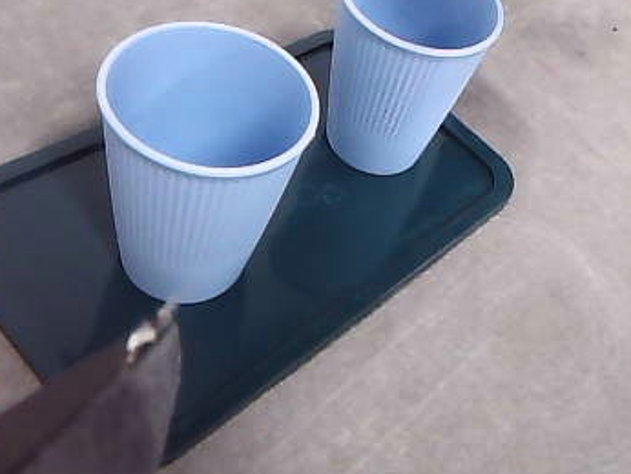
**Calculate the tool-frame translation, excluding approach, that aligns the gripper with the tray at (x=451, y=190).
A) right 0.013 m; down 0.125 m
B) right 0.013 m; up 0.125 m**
A

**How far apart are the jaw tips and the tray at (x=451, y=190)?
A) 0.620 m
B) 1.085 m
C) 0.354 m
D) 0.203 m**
C

